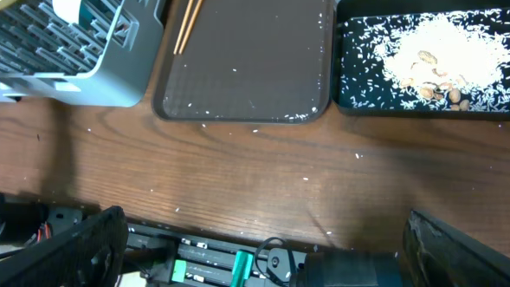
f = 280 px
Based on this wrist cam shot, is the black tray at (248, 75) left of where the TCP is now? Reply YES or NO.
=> YES.
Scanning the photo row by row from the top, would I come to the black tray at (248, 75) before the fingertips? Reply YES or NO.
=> YES.
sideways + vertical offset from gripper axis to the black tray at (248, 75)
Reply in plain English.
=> To line the gripper up with the black tray at (248, 75) in its own frame, it should move 0.025 m left and 0.039 m down.
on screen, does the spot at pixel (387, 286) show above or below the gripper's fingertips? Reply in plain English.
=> The spot at pixel (387, 286) appears below the gripper's fingertips in the image.
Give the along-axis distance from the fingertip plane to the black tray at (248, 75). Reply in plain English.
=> In the gripper's forward direction, the gap from the tips to the black tray at (248, 75) measures 0.381 m.
